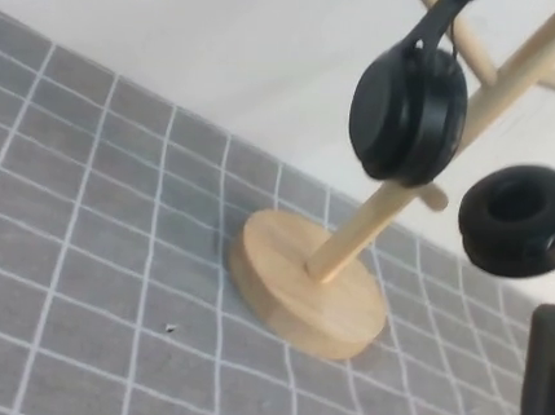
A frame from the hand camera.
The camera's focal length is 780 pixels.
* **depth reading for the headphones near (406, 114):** 41 cm
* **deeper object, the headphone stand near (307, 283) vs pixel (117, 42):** pixel (117, 42)
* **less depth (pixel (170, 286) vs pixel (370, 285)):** pixel (170, 286)
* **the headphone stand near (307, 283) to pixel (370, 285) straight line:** 7 cm
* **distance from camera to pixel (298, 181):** 69 cm
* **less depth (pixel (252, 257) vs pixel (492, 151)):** pixel (252, 257)
